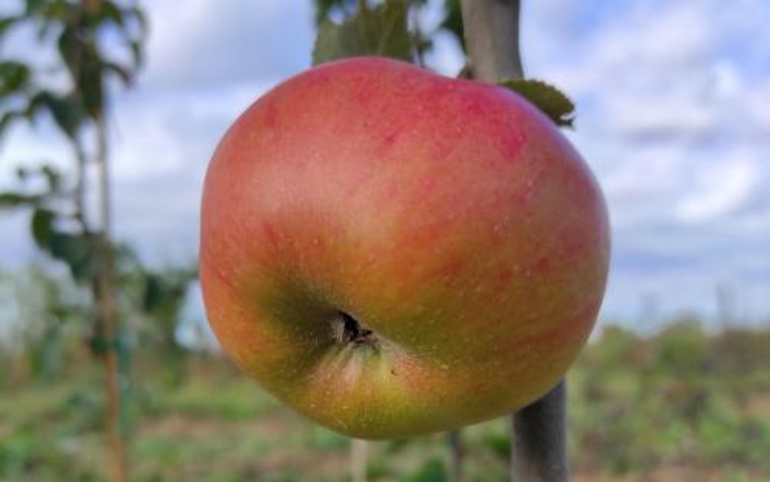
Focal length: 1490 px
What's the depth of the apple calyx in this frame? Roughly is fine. ~31 cm
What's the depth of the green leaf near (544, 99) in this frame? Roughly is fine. ~32 cm
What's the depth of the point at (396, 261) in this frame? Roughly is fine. ~27 cm
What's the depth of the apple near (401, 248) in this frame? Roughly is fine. ~27 cm
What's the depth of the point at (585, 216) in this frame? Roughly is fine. ~29 cm
